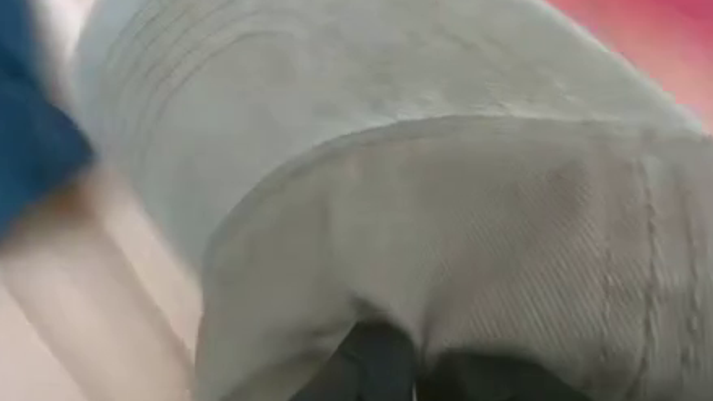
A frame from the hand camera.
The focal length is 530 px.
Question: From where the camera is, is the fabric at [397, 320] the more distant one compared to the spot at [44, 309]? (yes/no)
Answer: no

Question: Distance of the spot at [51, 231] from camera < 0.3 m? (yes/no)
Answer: yes

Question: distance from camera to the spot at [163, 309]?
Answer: The image puts the spot at [163, 309] at a depth of 0.222 m.

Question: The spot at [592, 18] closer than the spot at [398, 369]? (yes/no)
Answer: no

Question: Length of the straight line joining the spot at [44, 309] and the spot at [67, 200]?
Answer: Measured point to point, the spot at [44, 309] and the spot at [67, 200] are 0.047 m apart.

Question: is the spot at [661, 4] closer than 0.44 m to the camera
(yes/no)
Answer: yes

